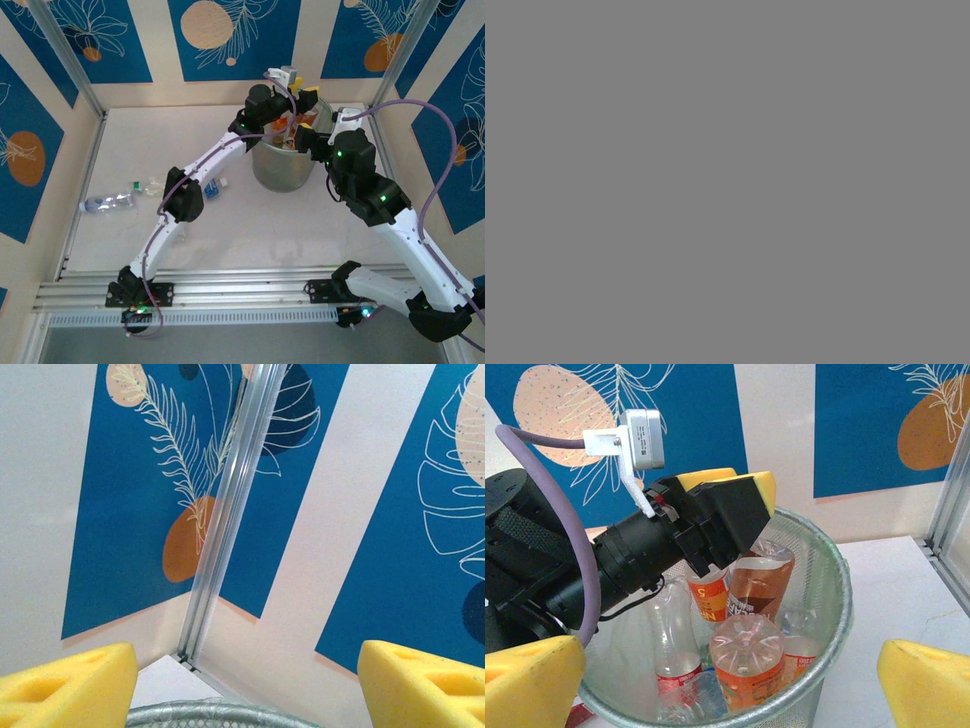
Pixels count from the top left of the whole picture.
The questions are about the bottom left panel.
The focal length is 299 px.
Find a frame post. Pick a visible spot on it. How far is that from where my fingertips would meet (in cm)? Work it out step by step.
Where the fingertips would meet: pixel (247, 656), depth ≈ 9.4 cm
Frame post: pixel (227, 516), depth ≈ 54.3 cm
Ahead = object depth − fingertip depth = 54.3 − 9.4 = 44.9 cm
Right of the fingertips ≈ -2.9 cm
Down from the fingertips ≈ -8.8 cm
Total distance = √(ahead² + right² + down²) = √(44.9² + (-2.9)² + (-8.8)²) = 45.8 cm
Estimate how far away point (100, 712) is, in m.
0.073
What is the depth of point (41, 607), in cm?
32.3
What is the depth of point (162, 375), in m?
0.340
